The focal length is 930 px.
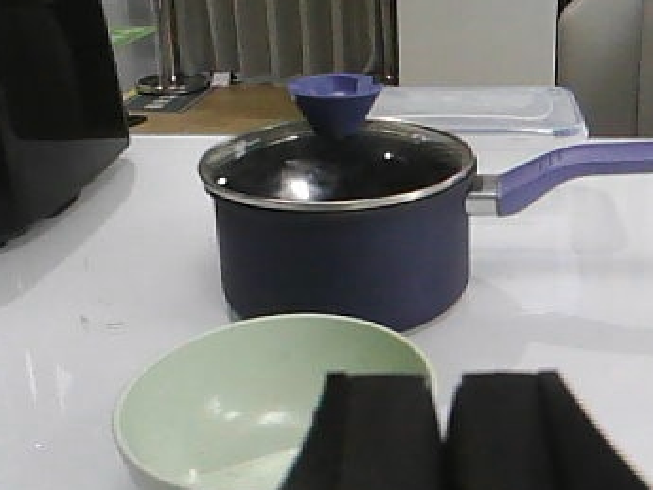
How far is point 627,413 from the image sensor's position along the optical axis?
47.1 cm

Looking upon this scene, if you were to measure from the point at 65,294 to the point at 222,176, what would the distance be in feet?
0.474

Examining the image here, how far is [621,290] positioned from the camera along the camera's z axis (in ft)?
1.954

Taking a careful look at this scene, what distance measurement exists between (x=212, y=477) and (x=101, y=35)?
49.9cm

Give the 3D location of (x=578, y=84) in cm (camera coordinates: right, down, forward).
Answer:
(42.4, -27.1, 152.7)

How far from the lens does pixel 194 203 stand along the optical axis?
0.776m

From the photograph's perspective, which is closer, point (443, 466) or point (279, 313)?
point (443, 466)

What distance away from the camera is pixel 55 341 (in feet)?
1.912

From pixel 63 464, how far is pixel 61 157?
0.346 metres

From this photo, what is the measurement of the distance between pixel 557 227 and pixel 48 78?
0.406 meters

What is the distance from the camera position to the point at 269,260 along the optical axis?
1.788 ft

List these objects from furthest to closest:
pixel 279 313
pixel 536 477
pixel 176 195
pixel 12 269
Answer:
1. pixel 176 195
2. pixel 12 269
3. pixel 279 313
4. pixel 536 477

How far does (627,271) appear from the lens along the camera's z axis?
0.621 m

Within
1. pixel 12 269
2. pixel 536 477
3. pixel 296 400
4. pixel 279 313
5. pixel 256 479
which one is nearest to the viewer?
pixel 536 477

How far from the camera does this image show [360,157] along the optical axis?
592 millimetres

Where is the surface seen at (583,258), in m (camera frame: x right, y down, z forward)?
(0.181, 0.010, 0.644)

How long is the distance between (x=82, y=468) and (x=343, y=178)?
0.729 ft

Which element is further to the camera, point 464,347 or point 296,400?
point 464,347

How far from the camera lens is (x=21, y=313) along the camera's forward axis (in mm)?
618

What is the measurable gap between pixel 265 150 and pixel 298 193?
0.072 m

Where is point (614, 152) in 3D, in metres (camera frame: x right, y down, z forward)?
(0.173, -0.055, 0.545)

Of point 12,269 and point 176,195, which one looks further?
point 176,195

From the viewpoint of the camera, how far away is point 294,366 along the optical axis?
47.6 centimetres
